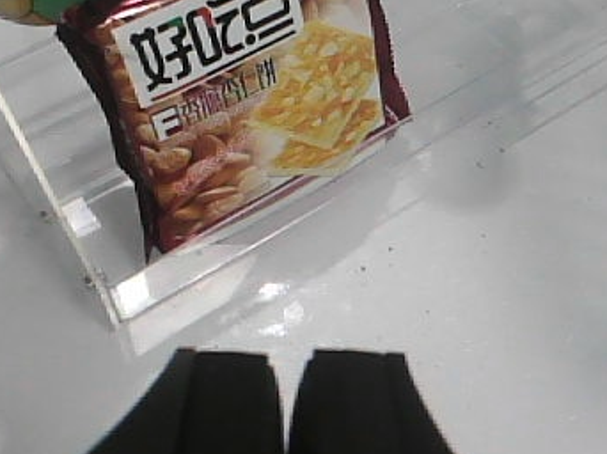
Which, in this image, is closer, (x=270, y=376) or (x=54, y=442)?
(x=270, y=376)

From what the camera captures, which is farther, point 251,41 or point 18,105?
point 18,105

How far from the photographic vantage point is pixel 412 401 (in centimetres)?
10.4

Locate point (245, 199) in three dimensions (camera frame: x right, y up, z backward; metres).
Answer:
(-0.026, 0.013, -0.398)

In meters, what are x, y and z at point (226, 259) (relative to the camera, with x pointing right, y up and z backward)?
(-0.037, -0.016, -0.412)

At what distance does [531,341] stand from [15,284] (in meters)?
0.24

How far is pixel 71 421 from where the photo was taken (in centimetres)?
36.6

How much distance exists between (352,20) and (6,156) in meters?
0.20

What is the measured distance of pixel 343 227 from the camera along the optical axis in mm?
423

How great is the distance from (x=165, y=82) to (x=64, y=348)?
130 mm

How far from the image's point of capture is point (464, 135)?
0.46 m

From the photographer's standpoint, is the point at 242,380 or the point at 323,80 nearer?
the point at 242,380

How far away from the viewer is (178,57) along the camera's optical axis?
34.2cm

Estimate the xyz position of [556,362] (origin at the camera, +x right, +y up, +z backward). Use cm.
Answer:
(10.9, -5.9, -38.0)

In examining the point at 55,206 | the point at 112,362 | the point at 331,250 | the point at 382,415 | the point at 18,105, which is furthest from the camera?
the point at 18,105

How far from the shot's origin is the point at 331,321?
39.3 centimetres

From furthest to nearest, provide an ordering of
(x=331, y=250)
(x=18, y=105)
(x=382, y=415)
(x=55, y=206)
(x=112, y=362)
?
(x=18, y=105) → (x=331, y=250) → (x=112, y=362) → (x=55, y=206) → (x=382, y=415)

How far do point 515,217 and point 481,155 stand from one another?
0.04 m

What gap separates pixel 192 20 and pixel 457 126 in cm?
17.5

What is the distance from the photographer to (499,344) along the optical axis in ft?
1.26

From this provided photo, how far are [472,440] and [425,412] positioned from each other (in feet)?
0.89

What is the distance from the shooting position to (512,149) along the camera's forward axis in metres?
0.45

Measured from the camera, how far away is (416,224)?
424 mm
